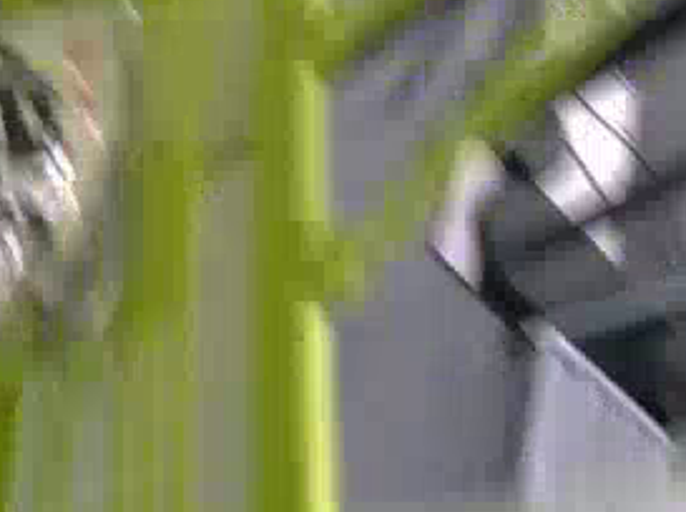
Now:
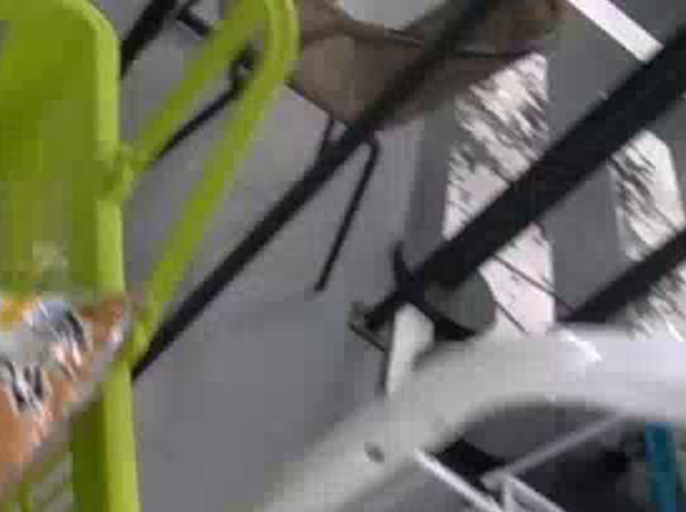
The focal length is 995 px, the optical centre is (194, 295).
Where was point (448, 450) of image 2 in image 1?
[496, 297]
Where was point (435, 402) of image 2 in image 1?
out of view
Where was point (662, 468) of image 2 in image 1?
out of view
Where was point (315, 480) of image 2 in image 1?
out of view
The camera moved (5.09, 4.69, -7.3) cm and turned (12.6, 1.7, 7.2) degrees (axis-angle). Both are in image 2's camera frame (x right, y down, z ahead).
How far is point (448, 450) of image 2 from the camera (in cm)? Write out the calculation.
Match in image 1: (496, 297)
Lens distortion: small
Corrected for the turn = (496, 297) rotated by (-12.6, -1.7, -7.2) degrees = (482, 481)
Shift in x = 482 - 448 = 34 px
Pixels from centre = 482 - 194 = 288 px
Depth = (focal length · move right - pixels from centre · move ahead) / shift = (995 · 5.09 - 288 · (-7.3)) / 34 = (5064.55 - (-2102.4)) / 34 = 7166.95 / 34 = 210.8 cm
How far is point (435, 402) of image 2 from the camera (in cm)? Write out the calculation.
Match in image 1: out of view, so can't triangulate
Estimated depth ≈ 27.2 cm
